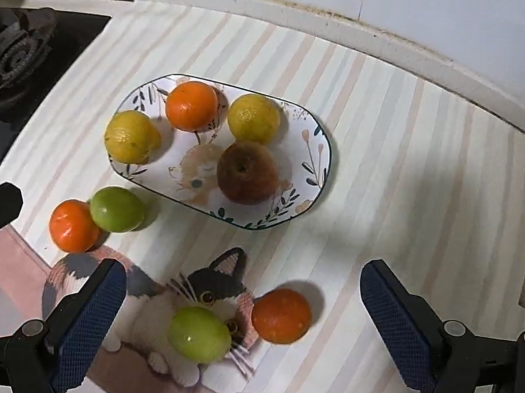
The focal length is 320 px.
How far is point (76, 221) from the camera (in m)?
0.315
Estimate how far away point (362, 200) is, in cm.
33.4
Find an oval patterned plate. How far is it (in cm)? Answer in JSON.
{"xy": [312, 156], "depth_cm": 34.3}
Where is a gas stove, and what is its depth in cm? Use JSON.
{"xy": [0, 59], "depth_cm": 51.4}
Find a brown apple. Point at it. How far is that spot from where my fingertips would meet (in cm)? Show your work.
Where the fingertips would meet: at (244, 263), depth: about 12.9 cm
Brown apple: at (247, 172), depth: about 29.4 cm
Forward = object depth - fingertip depth = 29.4 - 12.9 = 16.5 cm
Right of the fingertips: about 0.4 cm
Down from the fingertips: about -4.1 cm
Distance = sqrt(forward^2 + right^2 + down^2) = sqrt(16.5^2 + 0.4^2 + (-4.1)^2) = 17.0 cm
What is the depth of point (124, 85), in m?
0.443
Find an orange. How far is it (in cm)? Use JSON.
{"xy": [73, 226], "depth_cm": 31.3}
